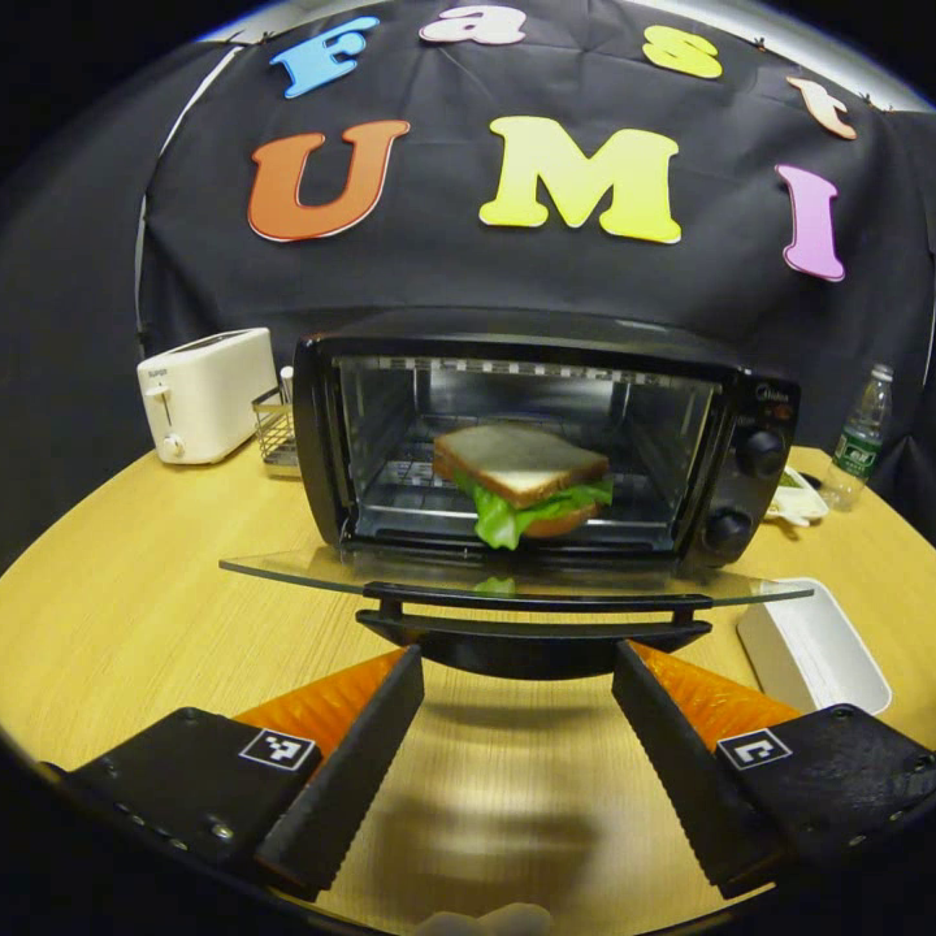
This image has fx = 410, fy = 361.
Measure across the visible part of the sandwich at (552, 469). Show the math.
True size ≈ 10.7 cm
Edge pixels: (467, 495), (603, 455)
Size in pixels = √((603 - 467)² + (495 - 455)²) = 142 px
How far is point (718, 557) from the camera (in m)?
0.30
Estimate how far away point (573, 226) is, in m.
0.55
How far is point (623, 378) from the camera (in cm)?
24.4
